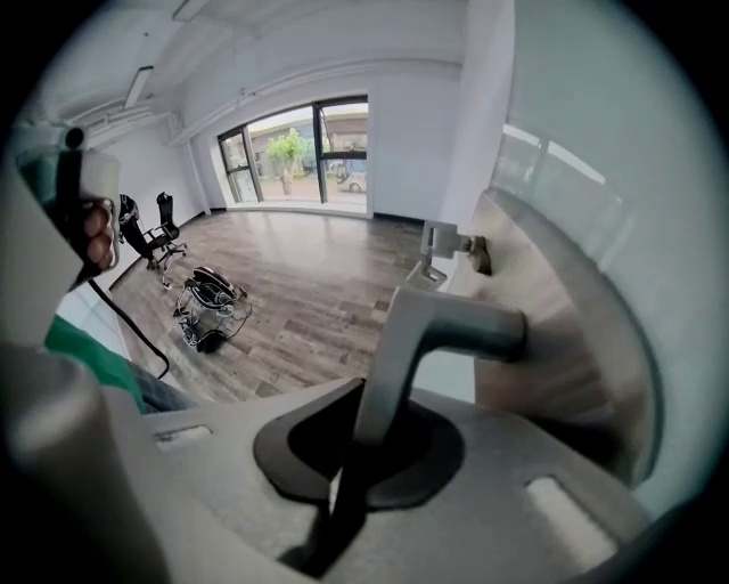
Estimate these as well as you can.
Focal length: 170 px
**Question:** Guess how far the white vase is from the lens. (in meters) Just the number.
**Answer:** Not in the image.

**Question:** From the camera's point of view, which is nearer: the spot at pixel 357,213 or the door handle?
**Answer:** door handle

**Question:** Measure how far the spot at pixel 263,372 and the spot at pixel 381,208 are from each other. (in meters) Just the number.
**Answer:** 2.49

